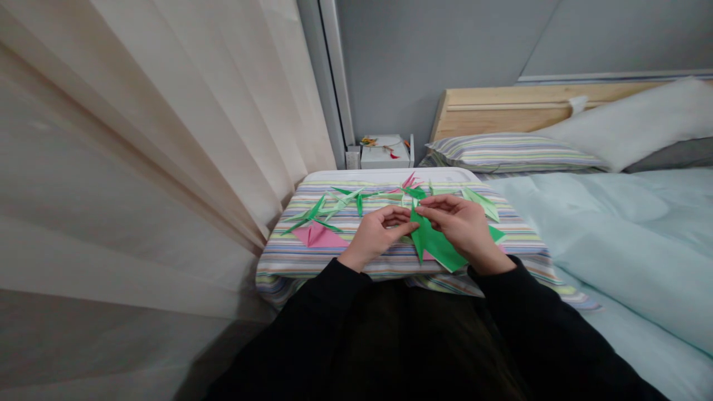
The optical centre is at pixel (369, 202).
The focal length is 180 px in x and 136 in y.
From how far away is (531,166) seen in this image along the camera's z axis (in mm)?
835

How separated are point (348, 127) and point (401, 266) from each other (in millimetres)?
958

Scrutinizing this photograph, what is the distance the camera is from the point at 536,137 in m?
0.827

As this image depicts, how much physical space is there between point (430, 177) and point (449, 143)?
576 millimetres

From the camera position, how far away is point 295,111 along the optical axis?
1.413 ft

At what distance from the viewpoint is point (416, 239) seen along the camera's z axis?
0.275 meters

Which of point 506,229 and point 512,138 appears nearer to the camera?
point 506,229

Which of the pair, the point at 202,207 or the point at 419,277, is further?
the point at 419,277

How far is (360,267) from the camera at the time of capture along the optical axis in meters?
0.250

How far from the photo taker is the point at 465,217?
0.236m

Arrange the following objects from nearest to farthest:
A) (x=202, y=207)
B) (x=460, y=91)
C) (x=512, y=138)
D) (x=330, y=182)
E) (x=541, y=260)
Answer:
(x=202, y=207) → (x=541, y=260) → (x=330, y=182) → (x=512, y=138) → (x=460, y=91)

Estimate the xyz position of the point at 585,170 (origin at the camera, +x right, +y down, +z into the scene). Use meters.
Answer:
(1.117, -0.220, 0.915)

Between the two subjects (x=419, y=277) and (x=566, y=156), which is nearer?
(x=419, y=277)

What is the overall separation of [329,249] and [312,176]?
1.057ft

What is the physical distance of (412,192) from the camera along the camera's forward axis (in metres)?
0.402

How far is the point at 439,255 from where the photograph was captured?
0.942 ft

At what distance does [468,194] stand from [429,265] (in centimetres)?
23.7

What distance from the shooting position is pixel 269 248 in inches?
12.46

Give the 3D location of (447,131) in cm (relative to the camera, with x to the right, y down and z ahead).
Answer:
(48.2, -58.5, 109.2)

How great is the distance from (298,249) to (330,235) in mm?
62

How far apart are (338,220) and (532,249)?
0.352 metres

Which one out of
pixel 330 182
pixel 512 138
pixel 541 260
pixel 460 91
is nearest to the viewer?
pixel 541 260

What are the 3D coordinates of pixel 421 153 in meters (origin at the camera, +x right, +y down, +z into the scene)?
(0.394, -0.500, 1.364)
